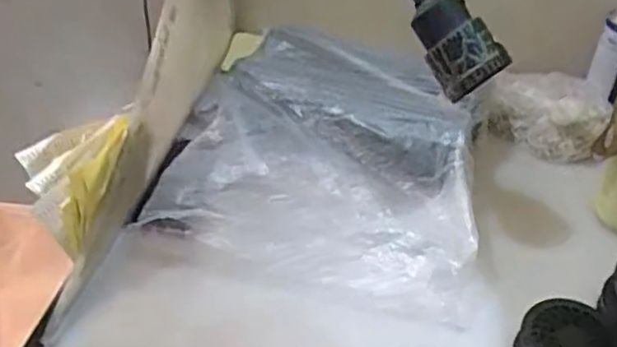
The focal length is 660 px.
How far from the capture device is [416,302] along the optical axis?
2.189 feet

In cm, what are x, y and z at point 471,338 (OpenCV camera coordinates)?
(16.6, 16.8, 64.8)

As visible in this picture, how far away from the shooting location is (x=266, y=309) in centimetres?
66.4

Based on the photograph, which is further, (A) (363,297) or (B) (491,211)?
(B) (491,211)

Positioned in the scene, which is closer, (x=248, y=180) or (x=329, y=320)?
(x=329, y=320)

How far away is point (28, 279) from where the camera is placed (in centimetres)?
124.9

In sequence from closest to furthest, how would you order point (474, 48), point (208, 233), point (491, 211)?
point (474, 48) → point (208, 233) → point (491, 211)

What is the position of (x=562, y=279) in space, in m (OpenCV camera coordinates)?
(0.278, 0.115, 0.692)

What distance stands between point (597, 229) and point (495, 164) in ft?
0.521

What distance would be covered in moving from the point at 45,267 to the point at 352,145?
74.3 centimetres

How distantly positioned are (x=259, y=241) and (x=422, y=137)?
233mm

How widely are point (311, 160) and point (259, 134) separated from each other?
0.066m

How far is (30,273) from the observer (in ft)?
4.111

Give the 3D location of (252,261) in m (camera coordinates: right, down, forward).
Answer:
(-0.059, 0.093, 0.704)

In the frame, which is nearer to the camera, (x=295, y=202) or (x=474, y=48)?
(x=474, y=48)

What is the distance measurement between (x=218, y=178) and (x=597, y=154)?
43.5 centimetres

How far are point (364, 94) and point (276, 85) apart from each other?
111mm

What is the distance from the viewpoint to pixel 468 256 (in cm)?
68.1

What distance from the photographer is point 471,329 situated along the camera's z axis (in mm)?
654

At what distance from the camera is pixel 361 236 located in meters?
0.707

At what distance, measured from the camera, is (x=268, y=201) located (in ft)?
2.339

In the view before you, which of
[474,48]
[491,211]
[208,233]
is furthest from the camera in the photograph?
[491,211]

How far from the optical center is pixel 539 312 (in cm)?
63.6
